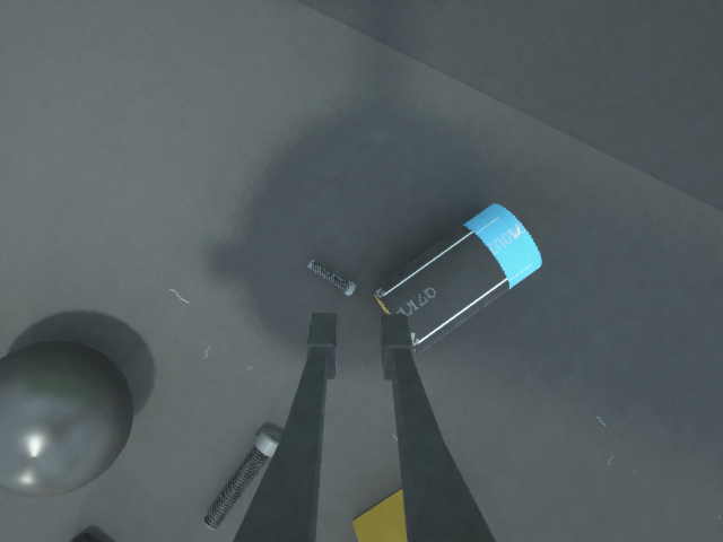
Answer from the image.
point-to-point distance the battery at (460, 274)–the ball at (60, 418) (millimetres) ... 118
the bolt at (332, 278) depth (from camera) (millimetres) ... 198
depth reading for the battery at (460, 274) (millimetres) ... 186
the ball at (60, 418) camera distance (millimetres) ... 152
